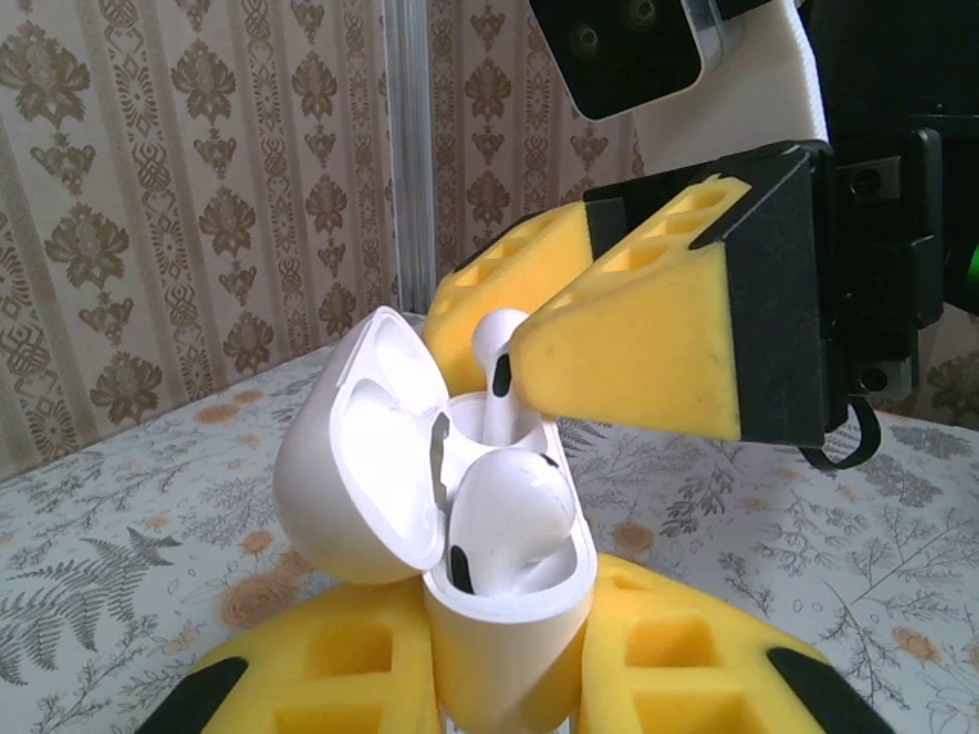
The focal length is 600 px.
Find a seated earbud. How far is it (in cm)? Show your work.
Location: (514, 508)
Edge pixels: (450, 522), (572, 522)
Size in the image = 572 - 450 = 122 px
Real size ~ 1.5 cm
Distance from the camera = focal length * real size / size in the image = 600 * 1.5 / 122 = 7.4 cm
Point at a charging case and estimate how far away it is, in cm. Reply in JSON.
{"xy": [358, 511], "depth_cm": 5.7}
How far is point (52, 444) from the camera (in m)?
0.523
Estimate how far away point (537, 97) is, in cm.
71.6
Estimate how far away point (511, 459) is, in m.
0.071
